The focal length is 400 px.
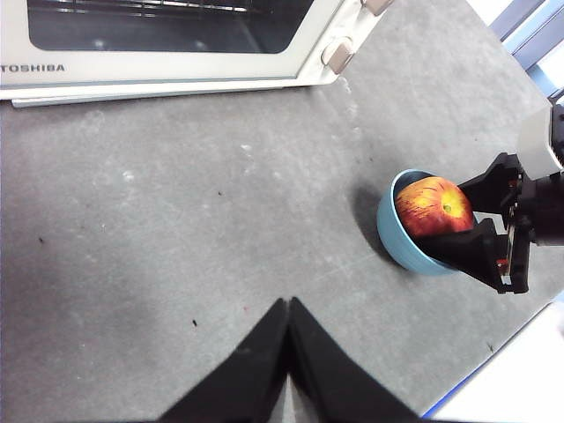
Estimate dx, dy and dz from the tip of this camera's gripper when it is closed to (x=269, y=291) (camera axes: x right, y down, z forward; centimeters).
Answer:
(-1.8, 4.0, 22.8)

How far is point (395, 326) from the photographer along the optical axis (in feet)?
1.299

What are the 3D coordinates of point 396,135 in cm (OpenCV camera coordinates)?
(15.0, -10.8, 56.1)

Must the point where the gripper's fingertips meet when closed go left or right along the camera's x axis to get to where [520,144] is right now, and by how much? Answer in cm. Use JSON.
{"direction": "right", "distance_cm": 17.9}

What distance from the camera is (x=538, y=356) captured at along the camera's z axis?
466mm

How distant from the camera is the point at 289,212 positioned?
1.329 ft

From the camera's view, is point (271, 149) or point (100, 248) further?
point (271, 149)

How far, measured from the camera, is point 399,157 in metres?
0.539

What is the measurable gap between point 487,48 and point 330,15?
664mm

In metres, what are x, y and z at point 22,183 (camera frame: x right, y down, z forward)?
(-0.199, -0.021, 0.301)

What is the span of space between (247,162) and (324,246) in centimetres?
11.7

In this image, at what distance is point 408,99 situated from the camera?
62.5 cm

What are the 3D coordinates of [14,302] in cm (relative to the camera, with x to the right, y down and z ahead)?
(-17.9, 5.9, 26.2)

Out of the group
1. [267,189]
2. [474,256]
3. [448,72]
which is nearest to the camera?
[474,256]

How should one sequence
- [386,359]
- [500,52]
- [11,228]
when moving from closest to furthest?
[11,228], [386,359], [500,52]

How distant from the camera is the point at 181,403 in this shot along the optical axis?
0.238 ft

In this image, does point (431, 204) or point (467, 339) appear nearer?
point (431, 204)

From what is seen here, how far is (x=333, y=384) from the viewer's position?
74mm

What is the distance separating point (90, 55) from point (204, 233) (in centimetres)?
16.4

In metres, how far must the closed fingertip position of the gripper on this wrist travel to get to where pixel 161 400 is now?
0.199

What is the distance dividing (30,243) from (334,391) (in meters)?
0.285

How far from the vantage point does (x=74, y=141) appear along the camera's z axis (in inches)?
13.25

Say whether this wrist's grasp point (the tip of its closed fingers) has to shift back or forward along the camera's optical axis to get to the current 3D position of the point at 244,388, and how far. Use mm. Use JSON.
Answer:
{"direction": "back", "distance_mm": 48}

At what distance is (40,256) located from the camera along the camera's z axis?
28.3 cm

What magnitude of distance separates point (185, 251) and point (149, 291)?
0.146 ft

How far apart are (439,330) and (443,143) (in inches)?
12.04

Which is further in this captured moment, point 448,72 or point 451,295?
point 448,72
